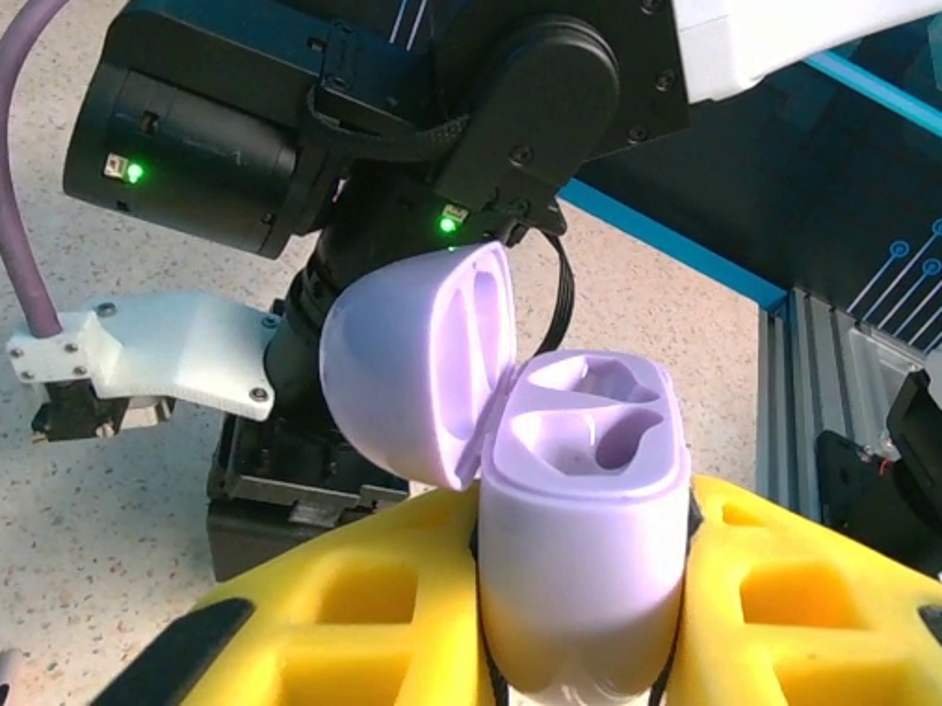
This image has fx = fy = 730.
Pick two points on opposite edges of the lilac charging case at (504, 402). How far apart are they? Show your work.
Actual span ≈ 4.7 cm
Edge pixels: (409, 259), (669, 650)
Span in pixels = √((669 − 409)² + (650 − 259)²) = 470 px
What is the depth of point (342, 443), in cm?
25.8
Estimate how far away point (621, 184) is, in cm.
73.6
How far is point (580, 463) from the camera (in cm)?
7.6
